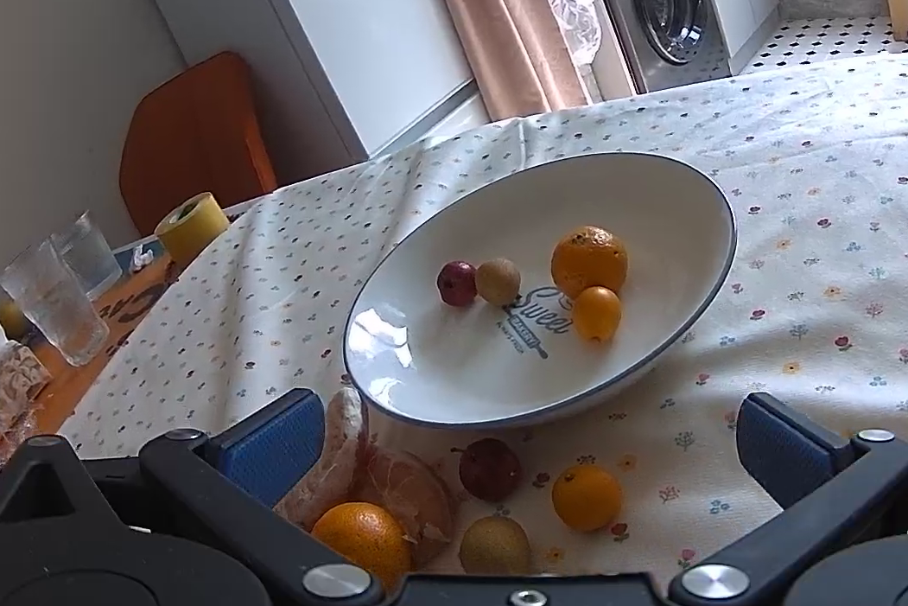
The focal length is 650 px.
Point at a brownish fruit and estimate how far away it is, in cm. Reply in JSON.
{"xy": [492, 541], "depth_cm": 21.6}
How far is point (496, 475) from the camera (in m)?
0.25
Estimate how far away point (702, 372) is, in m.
0.27
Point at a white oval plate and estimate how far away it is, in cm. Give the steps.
Pixel: (688, 221)
Opposite edges: (356, 382), (730, 204)
Apparent span = √((730 - 356)² + (382 - 204)²) = 414 px
Actual span ≈ 20.3 cm
Distance = focal length · actual span / apparent span = 650 · 20.3 / 414 = 31.9 cm
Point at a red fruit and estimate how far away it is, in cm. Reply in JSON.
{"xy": [490, 465], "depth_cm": 25.6}
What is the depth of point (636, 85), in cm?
180.9
